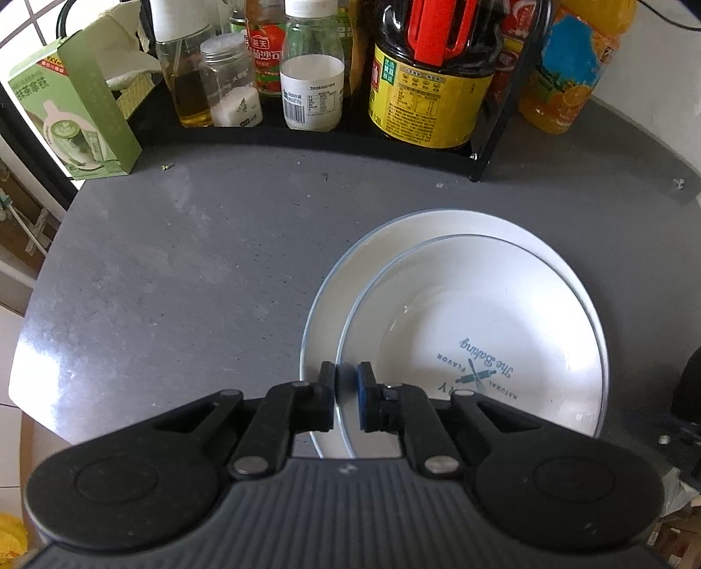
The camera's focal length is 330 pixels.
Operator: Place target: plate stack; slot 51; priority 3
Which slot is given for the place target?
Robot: Slot 51
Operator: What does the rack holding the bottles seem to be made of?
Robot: It seems to be made of black metal.
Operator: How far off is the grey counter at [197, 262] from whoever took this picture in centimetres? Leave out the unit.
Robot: 22.9
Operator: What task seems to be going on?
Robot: Stacking or unstacking plates
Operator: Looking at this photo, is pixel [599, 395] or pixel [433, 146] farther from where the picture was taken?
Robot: pixel [433, 146]
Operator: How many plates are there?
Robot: Two plates
